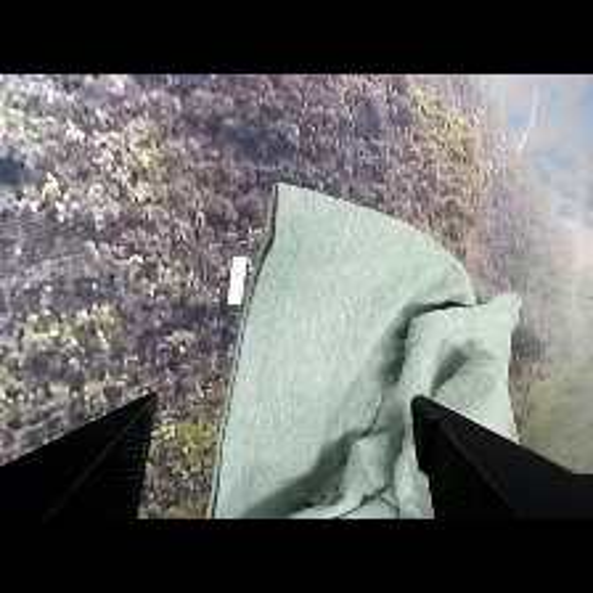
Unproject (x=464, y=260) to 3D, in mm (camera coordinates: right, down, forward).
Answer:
(129, -32, 437)

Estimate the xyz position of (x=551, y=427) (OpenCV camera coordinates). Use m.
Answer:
(0.246, 0.108, 0.568)

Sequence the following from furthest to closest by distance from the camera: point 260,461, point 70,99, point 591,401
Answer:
point 591,401
point 260,461
point 70,99

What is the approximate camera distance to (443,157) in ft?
1.315

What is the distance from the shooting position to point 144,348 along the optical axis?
299 mm

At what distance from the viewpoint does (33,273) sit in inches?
10.15

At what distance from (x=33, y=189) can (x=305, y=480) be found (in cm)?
22.7

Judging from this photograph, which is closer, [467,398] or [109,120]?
[109,120]

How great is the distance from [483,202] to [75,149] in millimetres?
285

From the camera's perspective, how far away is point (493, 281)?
46.4 centimetres

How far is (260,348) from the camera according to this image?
343mm

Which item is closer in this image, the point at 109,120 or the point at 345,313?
the point at 109,120

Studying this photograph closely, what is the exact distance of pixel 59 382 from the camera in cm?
27.7

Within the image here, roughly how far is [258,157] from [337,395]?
14.9 cm

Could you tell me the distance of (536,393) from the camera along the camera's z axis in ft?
1.763

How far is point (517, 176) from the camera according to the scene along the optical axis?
17.82 inches

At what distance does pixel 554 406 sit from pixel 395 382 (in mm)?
239

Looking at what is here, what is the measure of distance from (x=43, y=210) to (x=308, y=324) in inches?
6.29

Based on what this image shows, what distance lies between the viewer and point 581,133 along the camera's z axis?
488mm

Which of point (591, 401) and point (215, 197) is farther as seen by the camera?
point (591, 401)

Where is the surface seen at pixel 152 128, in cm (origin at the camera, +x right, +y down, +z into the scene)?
(-5.4, -7.8, 27.8)

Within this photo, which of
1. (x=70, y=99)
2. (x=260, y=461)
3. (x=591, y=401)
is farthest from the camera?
(x=591, y=401)

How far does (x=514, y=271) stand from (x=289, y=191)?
8.93 inches
